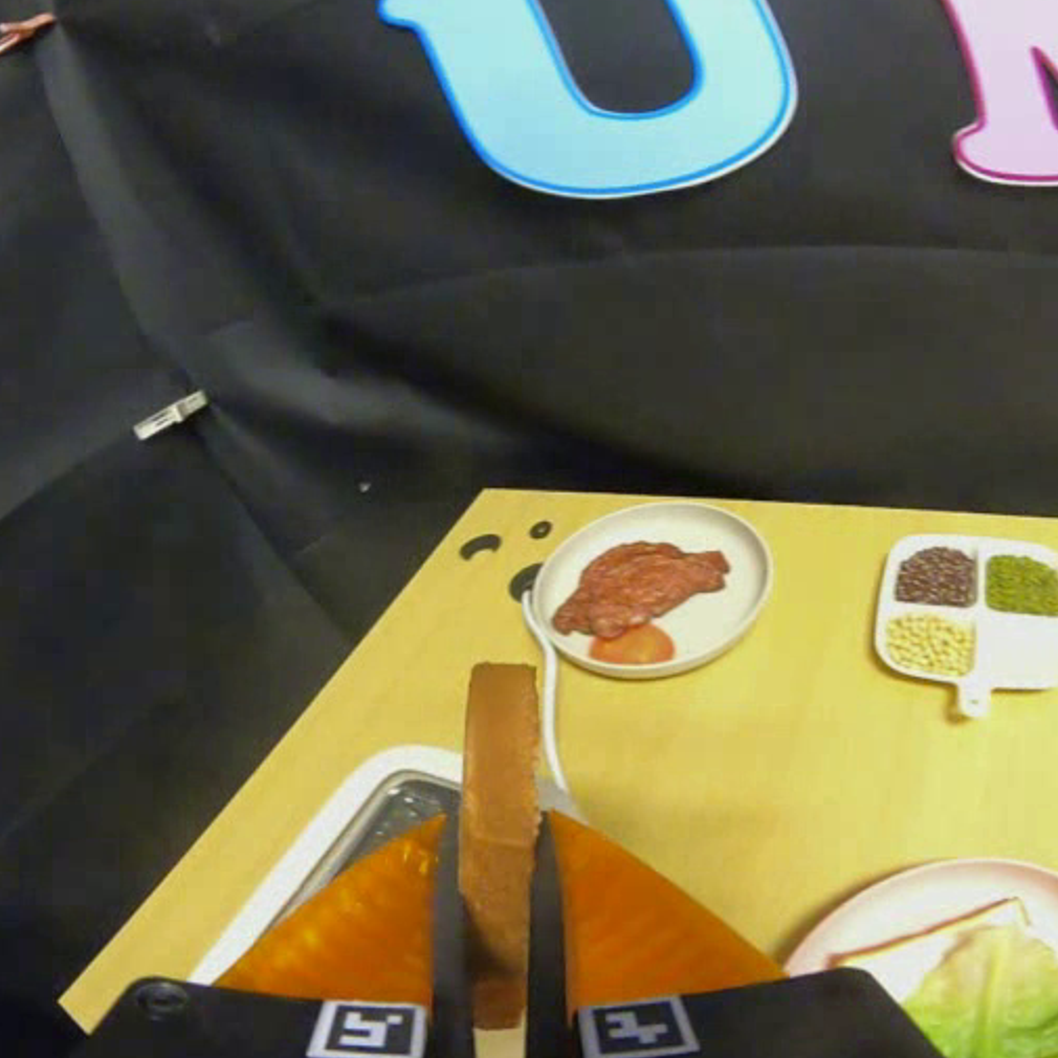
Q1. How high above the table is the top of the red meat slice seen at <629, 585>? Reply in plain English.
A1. The top of the red meat slice seen at <629, 585> is 3.4 centimetres above the table.

